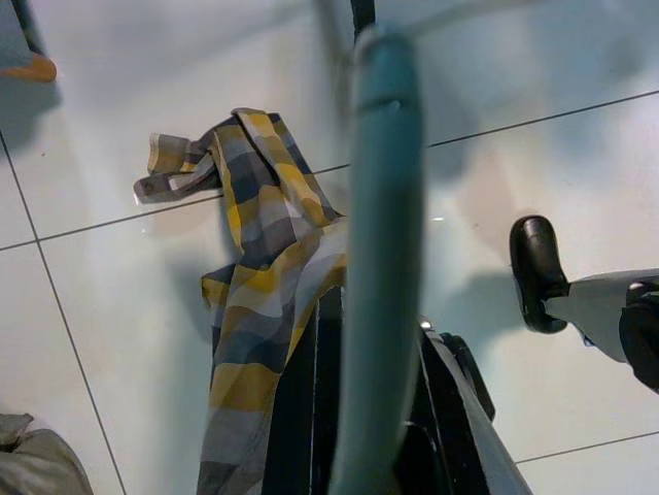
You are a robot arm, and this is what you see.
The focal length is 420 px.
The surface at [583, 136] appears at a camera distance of six hundred forty millimetres.
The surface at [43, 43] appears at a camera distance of six hundred nineteen millimetres.
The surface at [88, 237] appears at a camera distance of six hundred fifty-seven millimetres.
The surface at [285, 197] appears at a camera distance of four hundred sixty-three millimetres.
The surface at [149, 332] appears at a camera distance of six hundred seventy-seven millimetres.
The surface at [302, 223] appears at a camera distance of four hundred thirty-eight millimetres.
